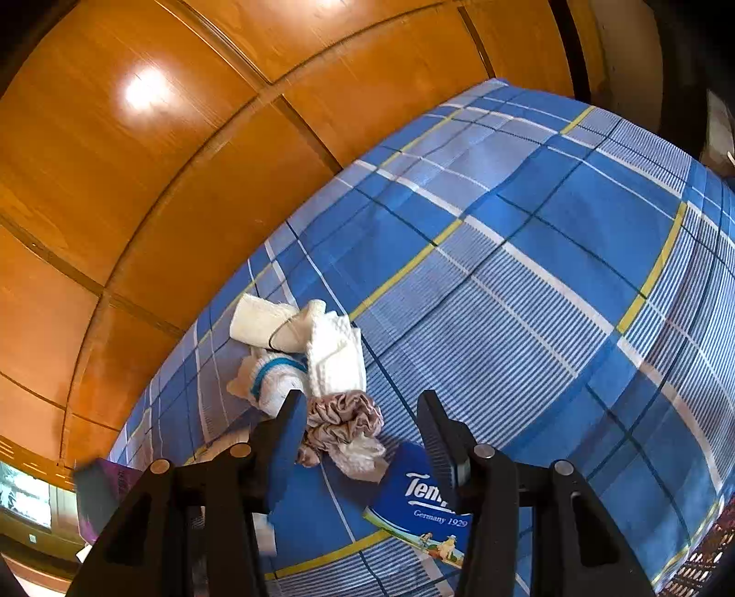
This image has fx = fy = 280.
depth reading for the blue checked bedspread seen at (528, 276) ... 17.1 cm
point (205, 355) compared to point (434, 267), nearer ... point (434, 267)
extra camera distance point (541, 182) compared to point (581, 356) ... 6.2 cm
